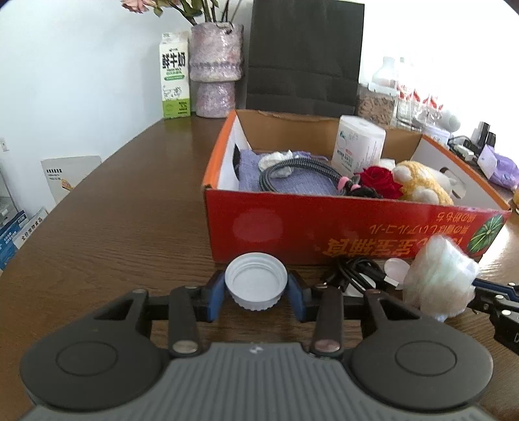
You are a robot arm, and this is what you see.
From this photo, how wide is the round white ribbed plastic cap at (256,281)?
37 millimeters

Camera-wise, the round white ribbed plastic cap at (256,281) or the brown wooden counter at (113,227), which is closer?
The round white ribbed plastic cap

